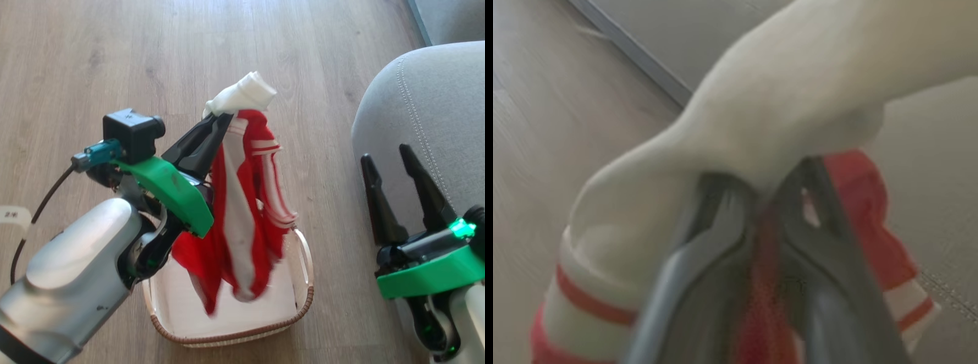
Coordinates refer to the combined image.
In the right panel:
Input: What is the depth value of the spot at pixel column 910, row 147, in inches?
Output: About 24.7 inches.
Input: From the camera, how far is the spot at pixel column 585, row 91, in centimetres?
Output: About 131.5 centimetres.
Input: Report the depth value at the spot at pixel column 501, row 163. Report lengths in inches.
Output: About 42.4 inches.
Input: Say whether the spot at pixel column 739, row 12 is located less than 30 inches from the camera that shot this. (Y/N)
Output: N.
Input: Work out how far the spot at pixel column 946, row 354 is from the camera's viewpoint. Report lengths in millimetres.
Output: About 500 millimetres.
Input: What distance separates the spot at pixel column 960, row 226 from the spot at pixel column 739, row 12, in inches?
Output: About 23.3 inches.
